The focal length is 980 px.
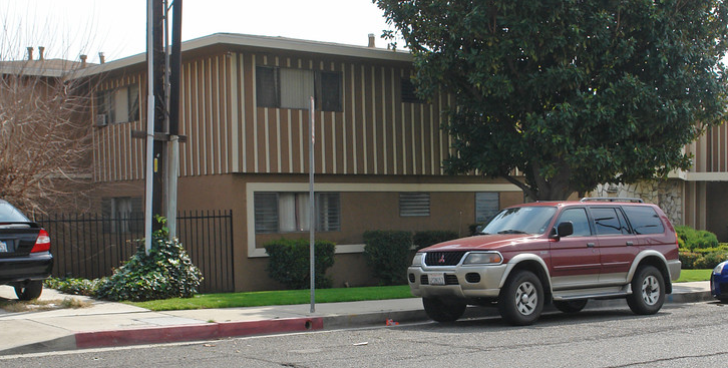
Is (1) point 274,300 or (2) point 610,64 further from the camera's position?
(2) point 610,64

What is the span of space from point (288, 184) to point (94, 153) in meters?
6.38

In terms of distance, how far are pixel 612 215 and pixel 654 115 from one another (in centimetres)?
484

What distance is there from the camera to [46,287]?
1709 centimetres

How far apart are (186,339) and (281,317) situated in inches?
65.6

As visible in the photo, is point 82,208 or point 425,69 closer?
point 425,69

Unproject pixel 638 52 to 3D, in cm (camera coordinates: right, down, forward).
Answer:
(556, -266, 1943)

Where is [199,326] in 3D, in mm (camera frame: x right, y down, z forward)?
(-2051, 1774, 12397)

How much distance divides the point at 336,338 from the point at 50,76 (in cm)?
1385

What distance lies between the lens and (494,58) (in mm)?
18646

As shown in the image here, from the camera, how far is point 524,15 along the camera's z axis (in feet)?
60.4

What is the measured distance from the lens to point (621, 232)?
14835 millimetres

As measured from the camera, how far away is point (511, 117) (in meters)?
20.2

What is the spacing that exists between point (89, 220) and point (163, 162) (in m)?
2.09

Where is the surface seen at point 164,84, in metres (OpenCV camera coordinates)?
(-3.41, -1.71, 16.94)

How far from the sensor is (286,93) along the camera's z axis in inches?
818

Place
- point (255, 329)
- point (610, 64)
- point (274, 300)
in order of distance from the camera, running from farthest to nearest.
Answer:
point (610, 64) > point (274, 300) > point (255, 329)

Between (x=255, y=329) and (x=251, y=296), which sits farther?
(x=251, y=296)

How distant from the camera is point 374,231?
2186 centimetres

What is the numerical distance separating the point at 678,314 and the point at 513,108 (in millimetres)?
6215

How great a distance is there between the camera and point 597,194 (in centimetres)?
2929

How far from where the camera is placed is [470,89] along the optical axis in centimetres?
2043

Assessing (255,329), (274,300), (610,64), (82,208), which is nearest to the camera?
(255,329)
